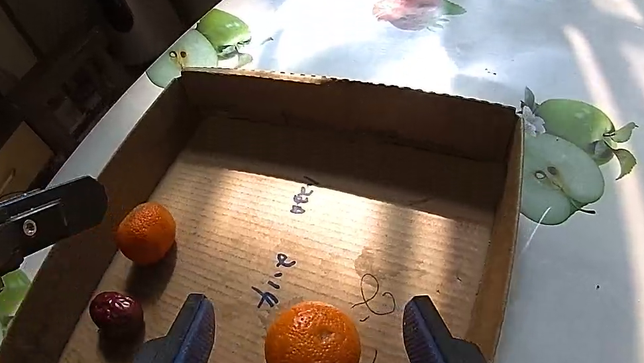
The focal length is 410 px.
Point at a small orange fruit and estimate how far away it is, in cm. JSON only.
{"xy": [311, 344], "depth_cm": 13.4}
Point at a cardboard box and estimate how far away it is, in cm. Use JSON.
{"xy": [387, 194], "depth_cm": 19.2}
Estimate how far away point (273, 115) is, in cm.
22.8
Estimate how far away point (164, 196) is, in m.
0.230
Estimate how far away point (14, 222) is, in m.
0.095
